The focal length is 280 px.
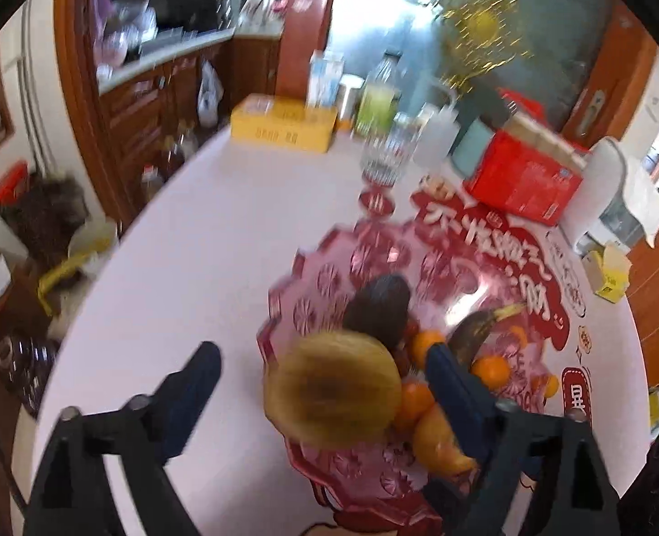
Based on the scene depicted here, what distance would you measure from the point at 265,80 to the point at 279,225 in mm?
1870

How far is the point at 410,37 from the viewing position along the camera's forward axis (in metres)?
0.419

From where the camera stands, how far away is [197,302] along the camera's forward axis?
10.31 inches

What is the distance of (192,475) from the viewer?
16.5 centimetres

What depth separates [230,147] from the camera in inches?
16.99

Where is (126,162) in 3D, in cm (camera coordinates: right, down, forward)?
(-90.0, -47.8, 94.2)

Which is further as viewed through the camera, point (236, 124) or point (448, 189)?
point (448, 189)

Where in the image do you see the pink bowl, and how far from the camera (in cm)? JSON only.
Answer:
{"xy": [322, 280], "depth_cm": 24.7}

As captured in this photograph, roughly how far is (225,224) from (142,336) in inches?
6.62

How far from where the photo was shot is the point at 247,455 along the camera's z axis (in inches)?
7.41

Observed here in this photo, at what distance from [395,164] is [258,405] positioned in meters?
0.407

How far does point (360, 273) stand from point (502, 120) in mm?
402

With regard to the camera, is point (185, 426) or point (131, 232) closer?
point (185, 426)

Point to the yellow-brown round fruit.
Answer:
(335, 389)

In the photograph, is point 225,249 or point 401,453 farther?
point 225,249

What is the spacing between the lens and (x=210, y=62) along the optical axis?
1.283 meters

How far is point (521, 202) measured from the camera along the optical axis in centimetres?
45.5

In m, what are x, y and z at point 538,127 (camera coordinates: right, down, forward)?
(0.376, -0.251, 0.347)

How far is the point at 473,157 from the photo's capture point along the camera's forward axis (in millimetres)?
482
